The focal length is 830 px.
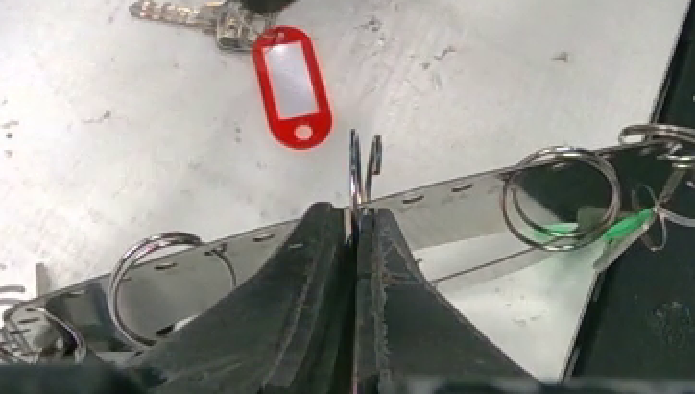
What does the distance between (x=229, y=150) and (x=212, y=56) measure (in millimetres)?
38

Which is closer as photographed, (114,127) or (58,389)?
(58,389)

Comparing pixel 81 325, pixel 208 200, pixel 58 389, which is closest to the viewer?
pixel 58 389

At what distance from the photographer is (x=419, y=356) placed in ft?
0.269

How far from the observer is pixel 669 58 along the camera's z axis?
305 mm

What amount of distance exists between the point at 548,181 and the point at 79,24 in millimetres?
177

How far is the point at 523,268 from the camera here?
10.81 inches

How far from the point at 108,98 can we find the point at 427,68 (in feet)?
0.372

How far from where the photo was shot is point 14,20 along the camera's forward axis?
0.303 meters

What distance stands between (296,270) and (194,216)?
17.4 centimetres

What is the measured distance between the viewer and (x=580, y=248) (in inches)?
10.62

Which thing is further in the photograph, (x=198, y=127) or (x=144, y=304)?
(x=198, y=127)

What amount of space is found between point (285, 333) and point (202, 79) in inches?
8.62

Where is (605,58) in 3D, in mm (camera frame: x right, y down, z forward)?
(97, -52, 304)

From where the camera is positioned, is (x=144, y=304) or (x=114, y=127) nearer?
(x=144, y=304)

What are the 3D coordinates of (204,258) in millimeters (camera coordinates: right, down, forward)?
(-44, 19, 265)

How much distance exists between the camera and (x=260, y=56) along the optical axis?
0.977ft

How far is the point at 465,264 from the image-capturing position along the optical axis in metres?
0.272

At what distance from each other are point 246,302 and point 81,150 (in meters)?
0.204

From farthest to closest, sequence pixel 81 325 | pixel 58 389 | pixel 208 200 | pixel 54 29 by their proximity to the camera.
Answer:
pixel 54 29 → pixel 208 200 → pixel 81 325 → pixel 58 389

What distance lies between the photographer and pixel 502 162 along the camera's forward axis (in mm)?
287

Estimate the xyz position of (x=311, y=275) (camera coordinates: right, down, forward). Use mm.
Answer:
(-4, 10, 108)

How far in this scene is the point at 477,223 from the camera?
267 millimetres
